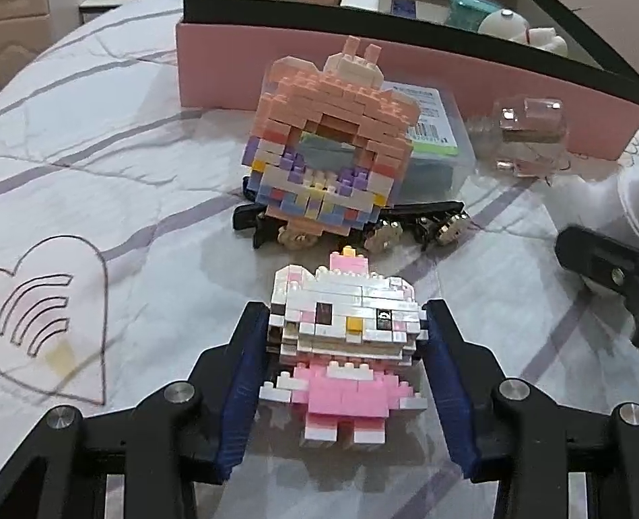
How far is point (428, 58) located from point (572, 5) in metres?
1.514

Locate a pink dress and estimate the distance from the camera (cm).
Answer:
[345, 398], 10.0 cm

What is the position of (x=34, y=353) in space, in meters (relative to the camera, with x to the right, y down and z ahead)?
(-0.093, 0.034, 0.111)

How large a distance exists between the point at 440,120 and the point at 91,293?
0.153 meters

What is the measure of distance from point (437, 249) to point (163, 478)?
0.438 ft

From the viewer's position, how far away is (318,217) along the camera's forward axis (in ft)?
0.442

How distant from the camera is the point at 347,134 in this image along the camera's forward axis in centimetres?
12.3

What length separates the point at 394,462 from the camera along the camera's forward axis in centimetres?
11.1

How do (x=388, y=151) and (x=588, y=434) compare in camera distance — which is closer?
(x=588, y=434)

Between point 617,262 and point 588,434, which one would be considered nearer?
point 588,434

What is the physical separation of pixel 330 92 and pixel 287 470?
11.1 cm

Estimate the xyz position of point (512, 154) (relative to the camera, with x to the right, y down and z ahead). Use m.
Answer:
(0.102, -0.054, 0.199)

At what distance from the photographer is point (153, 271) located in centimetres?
13.7

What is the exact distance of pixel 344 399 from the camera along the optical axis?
10.0 centimetres

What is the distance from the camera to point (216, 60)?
17.5 cm

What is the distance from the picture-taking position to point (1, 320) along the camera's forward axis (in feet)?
0.373

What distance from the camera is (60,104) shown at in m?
0.179
